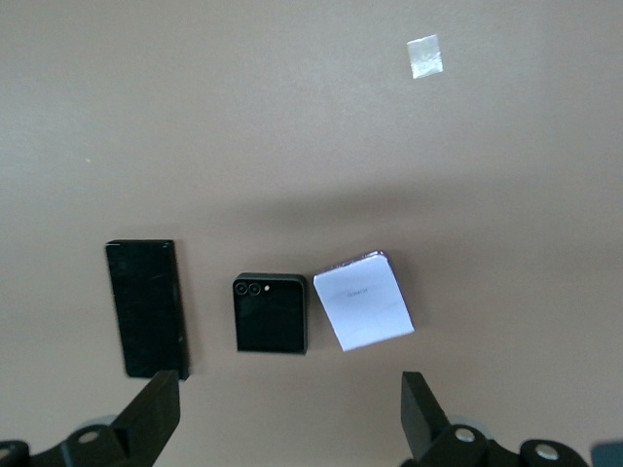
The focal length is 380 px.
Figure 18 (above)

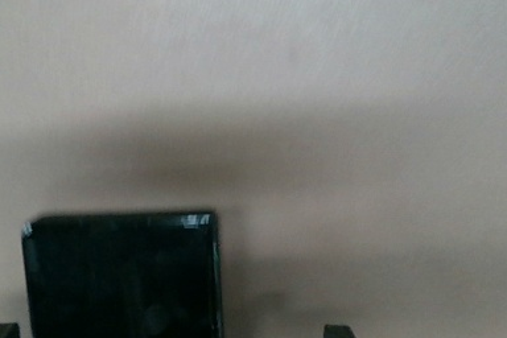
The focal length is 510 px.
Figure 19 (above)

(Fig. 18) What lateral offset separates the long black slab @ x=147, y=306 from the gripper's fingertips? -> left 163 mm
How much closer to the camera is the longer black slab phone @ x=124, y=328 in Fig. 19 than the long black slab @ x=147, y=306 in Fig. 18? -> 212 mm
